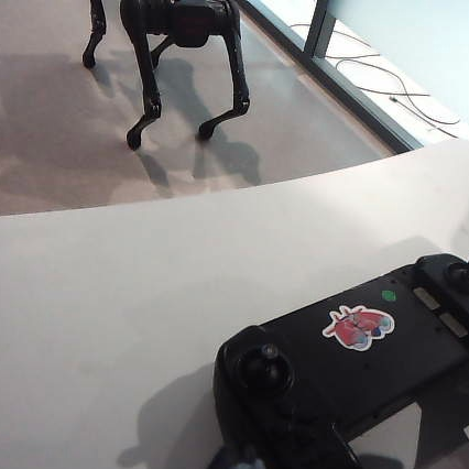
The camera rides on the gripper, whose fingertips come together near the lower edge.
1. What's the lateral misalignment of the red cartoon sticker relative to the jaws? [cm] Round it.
right: 5 centimetres
